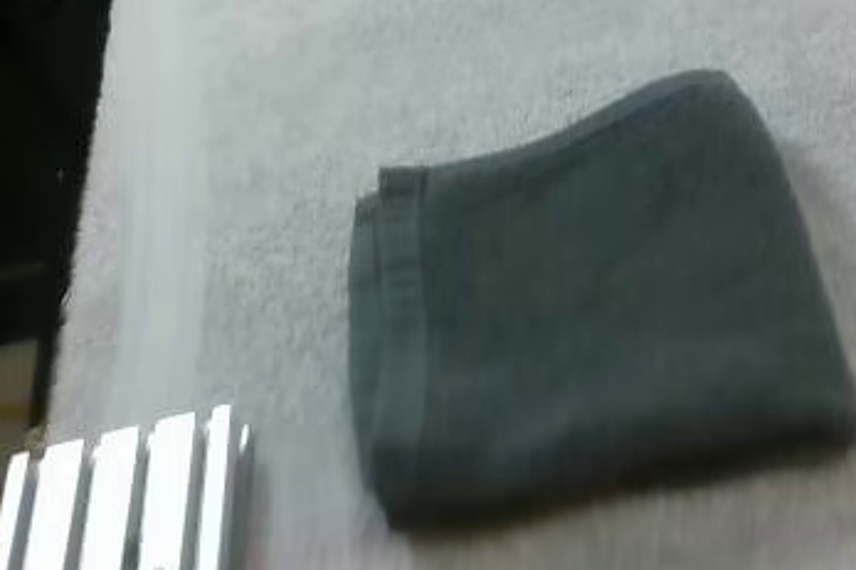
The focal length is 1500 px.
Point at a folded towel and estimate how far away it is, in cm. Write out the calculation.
Pixel: (583, 289)
Edges: (351, 357), (810, 249)
Apparent size = √((810 - 351)² + (357 - 249)²) = 472 px
Physical size ≈ 14.7 cm
Distance = focal length · physical size / apparent size = 1500 · 14.7 / 472 = 46.7 cm
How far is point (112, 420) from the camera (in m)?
0.498
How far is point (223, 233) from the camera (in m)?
0.536
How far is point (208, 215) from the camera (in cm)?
54.2
